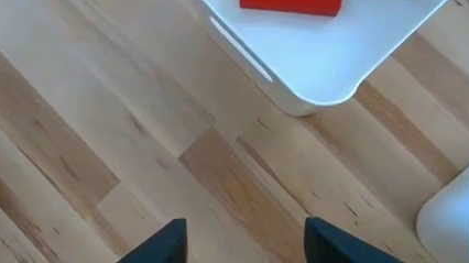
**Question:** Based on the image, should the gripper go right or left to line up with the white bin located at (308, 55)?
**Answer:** right

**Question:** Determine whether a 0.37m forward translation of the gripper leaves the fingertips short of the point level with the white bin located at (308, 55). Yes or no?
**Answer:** No

